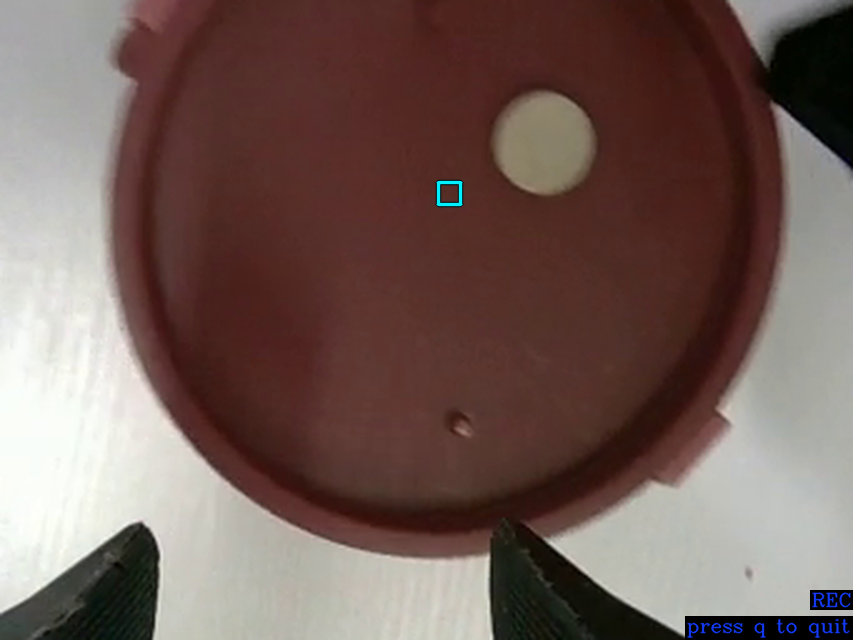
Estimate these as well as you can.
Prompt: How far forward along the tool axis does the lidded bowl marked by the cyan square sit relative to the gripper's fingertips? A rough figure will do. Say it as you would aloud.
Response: Nine centimetres

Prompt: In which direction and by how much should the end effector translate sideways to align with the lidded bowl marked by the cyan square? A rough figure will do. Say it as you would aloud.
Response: Right by three centimetres

